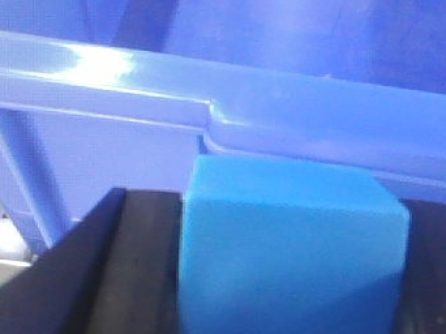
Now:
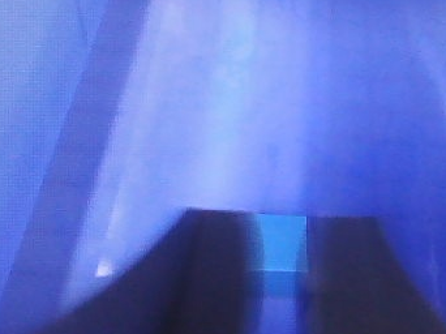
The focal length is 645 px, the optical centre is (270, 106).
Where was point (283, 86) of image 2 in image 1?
out of view
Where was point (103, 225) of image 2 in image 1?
[188, 28]
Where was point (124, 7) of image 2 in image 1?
out of view
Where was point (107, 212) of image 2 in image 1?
[192, 18]
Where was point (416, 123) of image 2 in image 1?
out of view
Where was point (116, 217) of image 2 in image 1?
[200, 23]
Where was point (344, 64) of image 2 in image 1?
out of view
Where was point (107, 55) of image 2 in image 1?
out of view
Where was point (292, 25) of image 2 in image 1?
out of view
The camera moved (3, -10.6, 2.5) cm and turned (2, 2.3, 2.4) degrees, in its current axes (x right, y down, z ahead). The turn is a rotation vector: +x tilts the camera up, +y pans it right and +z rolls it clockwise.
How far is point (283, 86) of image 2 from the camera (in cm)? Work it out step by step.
Same point in image 1: out of view, so can't triangulate
Depth by eye ≈ 48.8 cm
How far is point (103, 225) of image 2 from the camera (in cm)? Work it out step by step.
Same point in image 1: (188, 28)
Lens distortion: small
With the camera's turn undone = (188, 28) rotated by (-2, -2.3, -2.4) degrees = (159, 54)
Shift in y = 54 - 225 = -171 px
Pixels from centre = 54 - 106 = -52 px
Depth = (focal length × move down - pixels from centre × move ahead) / shift = (645 × (-10.6) - (-52) × 2.5) / (-171) = (-6837 - (-130)) / (-171) = -6707 / (-171) = 39.2 cm
